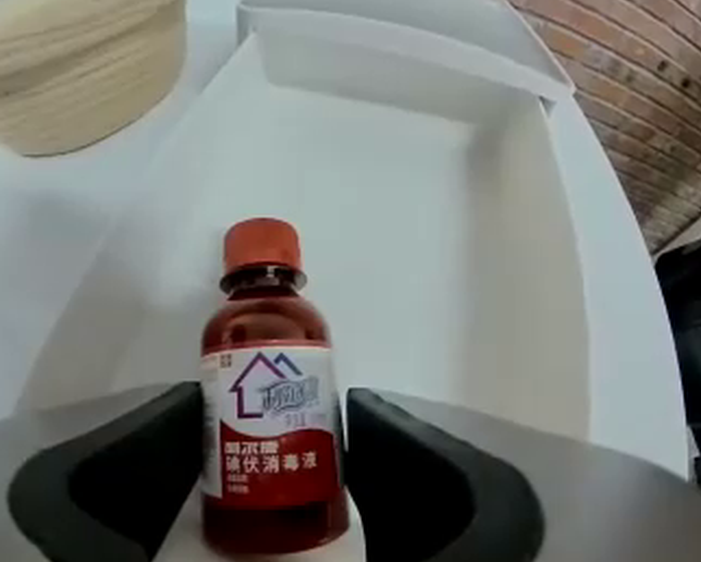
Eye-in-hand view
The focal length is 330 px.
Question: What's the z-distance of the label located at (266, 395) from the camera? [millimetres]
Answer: about 89 millimetres

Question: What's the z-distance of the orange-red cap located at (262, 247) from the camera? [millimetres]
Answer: about 103 millimetres

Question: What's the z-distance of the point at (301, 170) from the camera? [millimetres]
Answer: about 177 millimetres

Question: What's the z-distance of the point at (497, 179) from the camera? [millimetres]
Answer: about 181 millimetres

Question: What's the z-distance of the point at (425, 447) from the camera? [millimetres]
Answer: about 71 millimetres

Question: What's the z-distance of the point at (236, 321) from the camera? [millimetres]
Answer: about 95 millimetres

